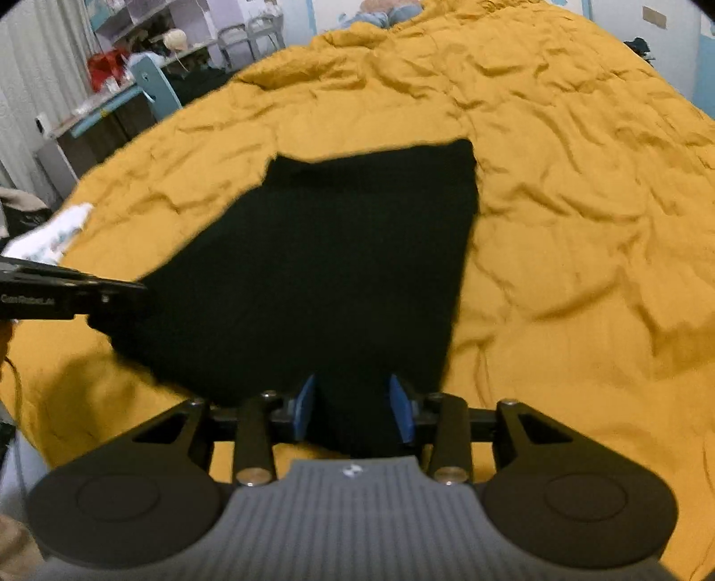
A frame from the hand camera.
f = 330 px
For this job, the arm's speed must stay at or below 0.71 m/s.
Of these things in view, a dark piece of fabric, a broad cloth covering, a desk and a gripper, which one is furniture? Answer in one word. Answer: Desk
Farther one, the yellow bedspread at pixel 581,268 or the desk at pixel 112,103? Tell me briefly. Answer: I think the desk.
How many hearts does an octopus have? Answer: An octopus has three hearts.
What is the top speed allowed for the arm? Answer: The arm may move at up to 0.71 m/s.
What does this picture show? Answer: A dark piece of fabric lies on a rumpled yellow cover, with a robot gripper in the foreground.
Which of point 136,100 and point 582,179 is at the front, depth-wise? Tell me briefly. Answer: Closer: point 582,179
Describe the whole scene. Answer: A large, wrinkled yellow cover fills most of the view, with a dark piece of fabric spread on it. A black gripper with blue-tipped fingers is at the bottom, and another black gripper reaches in from the left. A desk and chairs can be seen in the blurry background.
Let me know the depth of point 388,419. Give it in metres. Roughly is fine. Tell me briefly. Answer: Estimated at 0.16 meters.
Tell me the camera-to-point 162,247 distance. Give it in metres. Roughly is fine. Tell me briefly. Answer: Estimated at 0.37 meters.
